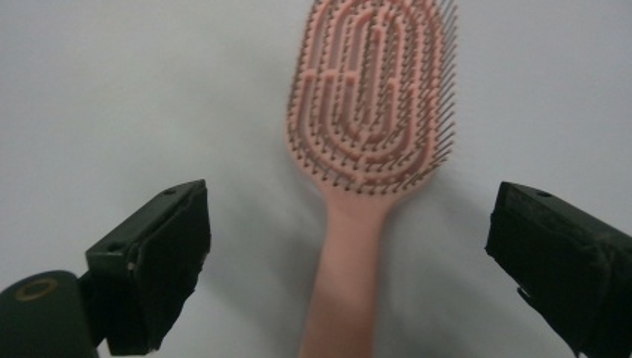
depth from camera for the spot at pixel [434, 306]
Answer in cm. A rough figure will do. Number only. 14
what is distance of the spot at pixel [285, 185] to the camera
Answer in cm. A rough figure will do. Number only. 15
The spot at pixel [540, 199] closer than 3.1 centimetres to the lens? No
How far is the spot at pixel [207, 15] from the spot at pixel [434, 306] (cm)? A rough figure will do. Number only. 18
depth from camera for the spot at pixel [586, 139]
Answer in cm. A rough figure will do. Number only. 16
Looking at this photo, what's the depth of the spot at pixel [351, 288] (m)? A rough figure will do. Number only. 0.12
